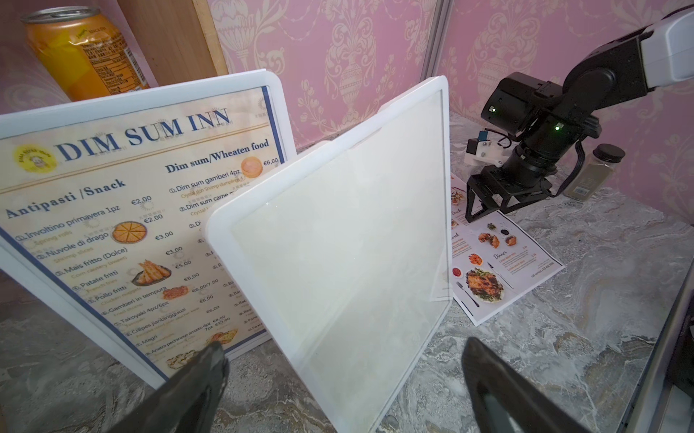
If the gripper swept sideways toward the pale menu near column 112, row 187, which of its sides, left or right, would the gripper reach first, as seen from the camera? right
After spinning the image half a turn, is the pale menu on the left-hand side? no
